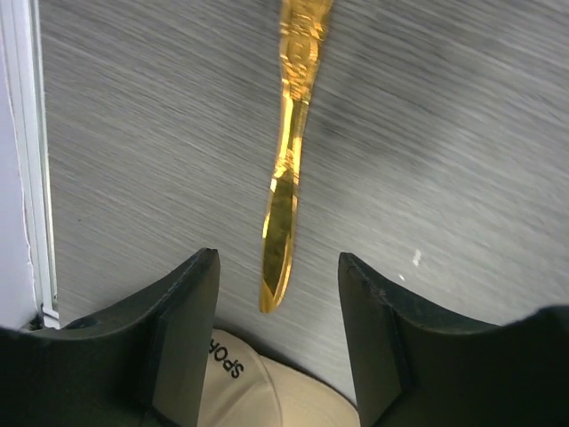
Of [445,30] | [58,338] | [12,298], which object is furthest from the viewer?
[12,298]

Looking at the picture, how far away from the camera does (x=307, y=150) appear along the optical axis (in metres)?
0.19

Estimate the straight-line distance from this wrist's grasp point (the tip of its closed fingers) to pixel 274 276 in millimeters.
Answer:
95

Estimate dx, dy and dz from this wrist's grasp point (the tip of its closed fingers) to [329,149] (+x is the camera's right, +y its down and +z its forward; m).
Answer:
(0.026, -0.053, 0.034)

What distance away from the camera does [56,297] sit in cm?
36.6

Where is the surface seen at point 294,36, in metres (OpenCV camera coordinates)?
(0.004, -0.080, 0.156)

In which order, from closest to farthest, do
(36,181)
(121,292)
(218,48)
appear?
(218,48) → (36,181) → (121,292)

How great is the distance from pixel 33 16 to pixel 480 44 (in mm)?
223

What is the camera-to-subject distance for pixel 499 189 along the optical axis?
172 mm

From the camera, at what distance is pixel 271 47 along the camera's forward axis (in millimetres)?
163

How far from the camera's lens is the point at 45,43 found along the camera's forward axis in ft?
0.63

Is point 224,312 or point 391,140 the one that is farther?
point 224,312

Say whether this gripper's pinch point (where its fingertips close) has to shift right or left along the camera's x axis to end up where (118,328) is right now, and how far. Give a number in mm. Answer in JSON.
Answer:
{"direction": "left", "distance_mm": 29}

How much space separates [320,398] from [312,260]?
14.5 cm

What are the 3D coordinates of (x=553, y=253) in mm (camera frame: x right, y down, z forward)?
(142, 20, 182)

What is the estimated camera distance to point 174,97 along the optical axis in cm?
18.9

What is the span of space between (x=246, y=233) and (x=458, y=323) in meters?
0.17

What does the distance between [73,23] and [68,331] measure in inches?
7.18

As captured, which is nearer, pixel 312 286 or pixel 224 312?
pixel 312 286

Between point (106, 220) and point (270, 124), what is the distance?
152mm

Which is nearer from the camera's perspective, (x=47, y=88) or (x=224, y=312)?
(x=47, y=88)

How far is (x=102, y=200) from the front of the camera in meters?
0.24

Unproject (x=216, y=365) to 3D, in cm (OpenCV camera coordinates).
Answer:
(-5.2, 11.3, 26.2)

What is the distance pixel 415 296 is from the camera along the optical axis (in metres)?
0.09

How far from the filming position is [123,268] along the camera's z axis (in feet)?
0.92

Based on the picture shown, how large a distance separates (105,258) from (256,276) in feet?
0.42

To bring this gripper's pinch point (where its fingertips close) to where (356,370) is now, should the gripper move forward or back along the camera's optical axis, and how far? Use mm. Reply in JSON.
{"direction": "back", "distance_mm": 31}
